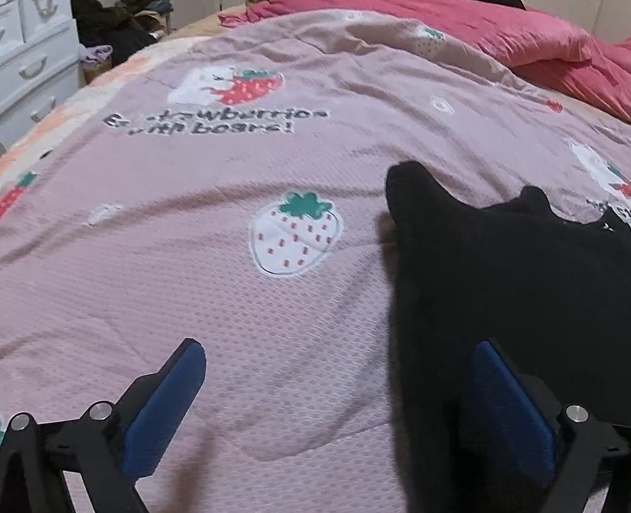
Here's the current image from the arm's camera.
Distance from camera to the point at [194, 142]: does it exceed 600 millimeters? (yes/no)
no

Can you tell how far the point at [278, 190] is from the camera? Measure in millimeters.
247

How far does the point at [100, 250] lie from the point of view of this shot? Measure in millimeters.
199

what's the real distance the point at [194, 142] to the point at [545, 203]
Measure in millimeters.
336

